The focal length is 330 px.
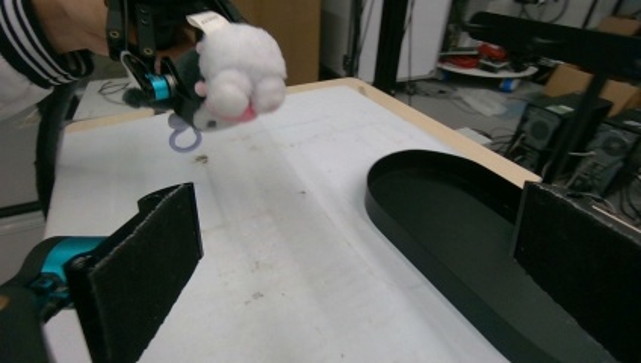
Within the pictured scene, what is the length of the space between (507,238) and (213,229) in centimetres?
30.0

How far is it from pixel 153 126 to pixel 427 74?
7.766 feet

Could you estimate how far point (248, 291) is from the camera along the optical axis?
0.909 feet

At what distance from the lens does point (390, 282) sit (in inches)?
11.35

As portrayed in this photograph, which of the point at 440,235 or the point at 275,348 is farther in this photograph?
the point at 440,235

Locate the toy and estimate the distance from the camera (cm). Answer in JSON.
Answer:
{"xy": [233, 71], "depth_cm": 17.8}

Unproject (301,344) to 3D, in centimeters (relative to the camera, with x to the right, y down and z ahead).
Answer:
(-1.4, 12.0, 24.1)

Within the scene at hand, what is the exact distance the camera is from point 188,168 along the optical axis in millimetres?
425

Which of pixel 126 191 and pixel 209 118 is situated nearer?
pixel 209 118

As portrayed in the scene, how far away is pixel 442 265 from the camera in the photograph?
26.8 cm

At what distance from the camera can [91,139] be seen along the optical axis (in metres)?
0.48

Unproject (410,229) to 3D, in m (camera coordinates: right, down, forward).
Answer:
(0.094, 0.050, 0.342)

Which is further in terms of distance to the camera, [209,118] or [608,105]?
[608,105]

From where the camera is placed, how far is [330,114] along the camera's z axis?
0.57 meters

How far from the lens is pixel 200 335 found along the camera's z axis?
0.802 ft

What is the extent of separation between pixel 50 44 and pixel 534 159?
1677 mm

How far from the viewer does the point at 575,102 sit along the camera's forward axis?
1.46 m

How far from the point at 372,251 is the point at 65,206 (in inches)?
13.23
